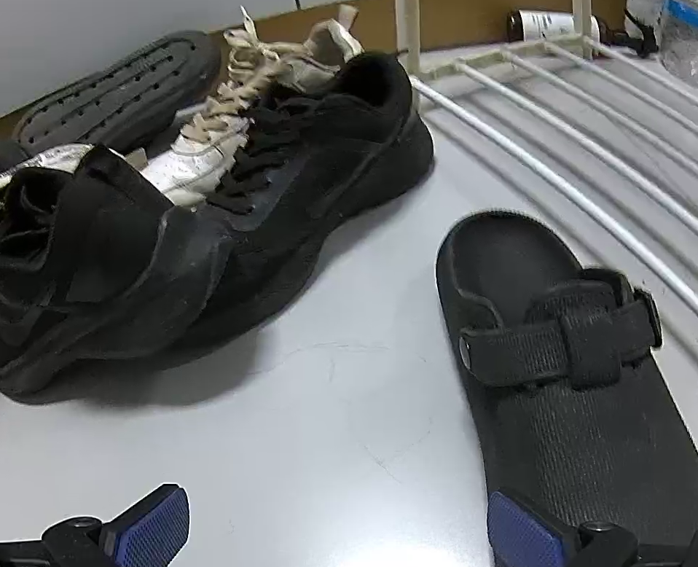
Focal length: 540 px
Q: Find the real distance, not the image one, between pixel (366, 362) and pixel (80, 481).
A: 21.2 centimeters
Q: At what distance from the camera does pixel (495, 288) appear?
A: 33.1 centimeters
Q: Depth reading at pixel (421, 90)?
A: 51.7 centimeters
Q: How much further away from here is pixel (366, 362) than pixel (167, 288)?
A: 5.6 centimeters
